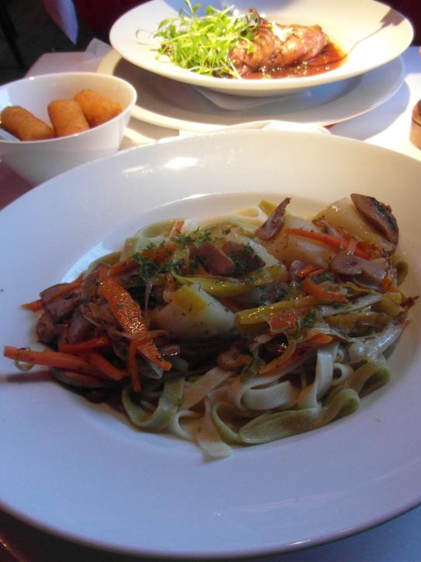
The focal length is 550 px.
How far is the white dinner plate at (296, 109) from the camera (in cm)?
59.2
